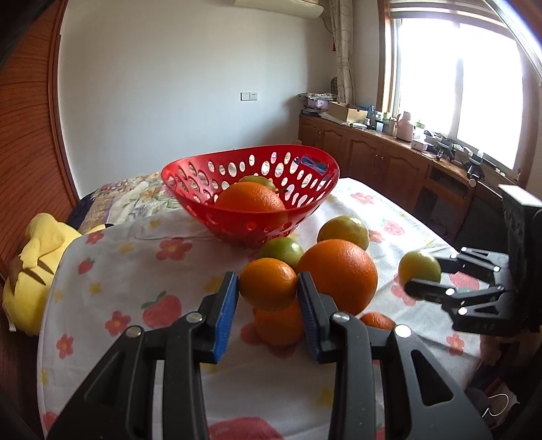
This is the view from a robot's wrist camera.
Prompt: the point at (209, 379) vs the point at (283, 131), which is further away
Response: point at (283, 131)

Prompt: Who is nearer to the camera, the point at (165, 242) or the point at (154, 149)?
Response: point at (165, 242)

Prompt: Taking depth into account, what's the distance between the point at (283, 131) and the point at (421, 329) (cm)? Just the number.
Response: 226

Prompt: distance camera the point at (421, 329)
Measure in cm. Just the number.
Response: 17

Prompt: Is the point at (207, 53) at less than 90 cm from the camera?
Response: Nope.

Prompt: Has the point at (264, 139) got more than 100 cm of space between it and the camera?
Response: Yep.

